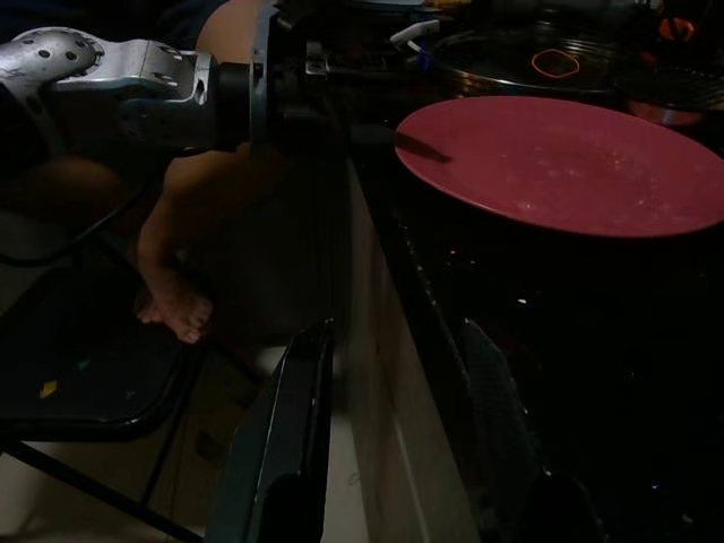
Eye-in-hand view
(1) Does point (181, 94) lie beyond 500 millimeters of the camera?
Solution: nope
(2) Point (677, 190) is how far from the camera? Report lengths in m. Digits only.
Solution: 0.283
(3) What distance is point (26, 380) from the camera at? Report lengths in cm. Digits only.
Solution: 69.0
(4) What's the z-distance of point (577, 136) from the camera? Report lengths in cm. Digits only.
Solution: 36.0
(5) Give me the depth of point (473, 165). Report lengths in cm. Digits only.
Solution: 31.7
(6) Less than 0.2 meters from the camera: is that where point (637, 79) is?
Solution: nope
